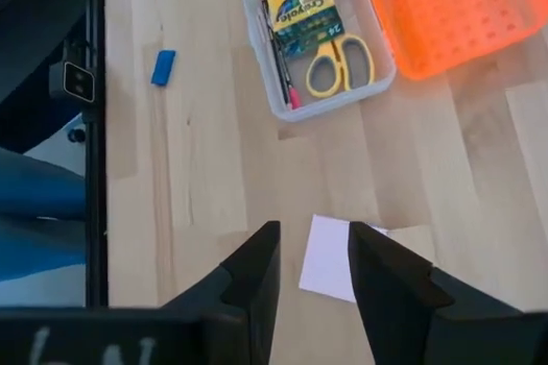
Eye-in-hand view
- Which way would a fan aimed from the tiny blue block at (165, 56) at the scissors push the air, right or left as seen by the camera?
= right
- Looking from the camera, should the label 'the scissors is on the right of the tiny blue block at (165, 56)' be rejected?
= no
